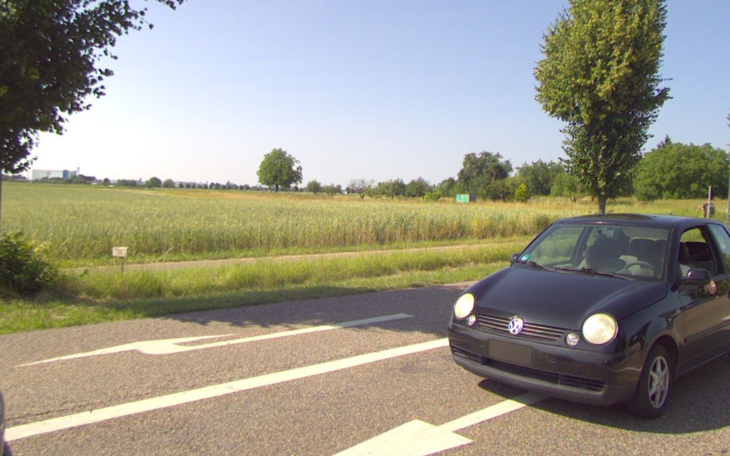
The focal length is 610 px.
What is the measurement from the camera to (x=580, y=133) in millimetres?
21391

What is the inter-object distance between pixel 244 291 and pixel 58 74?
4253 millimetres

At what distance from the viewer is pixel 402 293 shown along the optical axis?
404 inches

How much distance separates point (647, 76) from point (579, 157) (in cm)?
327

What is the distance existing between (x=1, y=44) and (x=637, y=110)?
18.8 metres

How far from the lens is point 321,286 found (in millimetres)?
10844

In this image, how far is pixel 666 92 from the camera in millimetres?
21463

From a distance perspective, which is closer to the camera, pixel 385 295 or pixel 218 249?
pixel 385 295

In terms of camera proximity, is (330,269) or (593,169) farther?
(593,169)

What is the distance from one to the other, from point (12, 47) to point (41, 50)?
0.59m

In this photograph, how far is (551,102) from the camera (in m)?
21.9

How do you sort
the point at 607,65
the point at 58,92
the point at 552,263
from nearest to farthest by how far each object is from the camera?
the point at 552,263 < the point at 58,92 < the point at 607,65

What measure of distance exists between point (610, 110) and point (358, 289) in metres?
13.6

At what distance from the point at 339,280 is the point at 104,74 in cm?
607

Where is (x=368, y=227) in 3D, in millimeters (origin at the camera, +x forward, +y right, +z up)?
(21562, 114, 27)

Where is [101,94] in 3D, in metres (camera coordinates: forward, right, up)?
(8.91, -3.99, 1.93)

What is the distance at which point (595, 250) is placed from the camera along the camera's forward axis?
6.09 m

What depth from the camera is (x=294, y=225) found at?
19324mm

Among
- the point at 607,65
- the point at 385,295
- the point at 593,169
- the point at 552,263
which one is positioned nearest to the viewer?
the point at 552,263

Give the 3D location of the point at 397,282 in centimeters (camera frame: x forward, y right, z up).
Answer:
(1136, 60, -98)

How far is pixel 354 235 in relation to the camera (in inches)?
824

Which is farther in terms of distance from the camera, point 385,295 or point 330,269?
point 330,269

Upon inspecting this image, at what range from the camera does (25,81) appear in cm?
779
